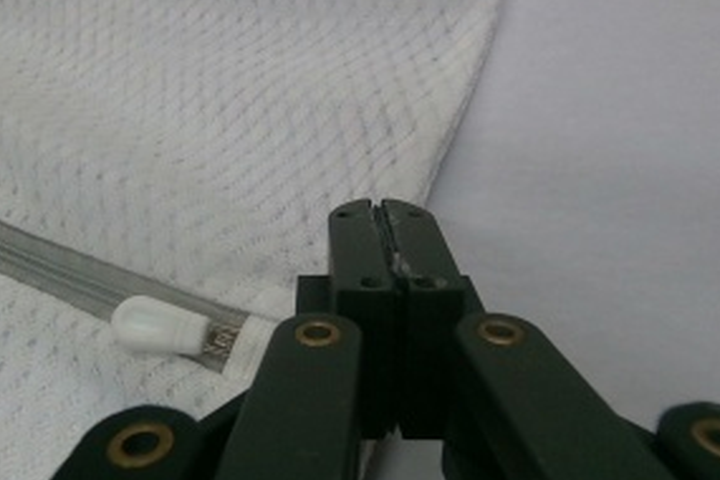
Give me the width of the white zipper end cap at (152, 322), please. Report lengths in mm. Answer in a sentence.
The white zipper end cap at (152, 322) measures 10 millimeters across.
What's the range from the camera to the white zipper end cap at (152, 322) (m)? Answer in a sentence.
The estimated depth of the white zipper end cap at (152, 322) from the camera is 0.112 meters.
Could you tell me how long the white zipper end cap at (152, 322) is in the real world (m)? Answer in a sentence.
The longest measurement of the white zipper end cap at (152, 322) is around 0.020 meters.
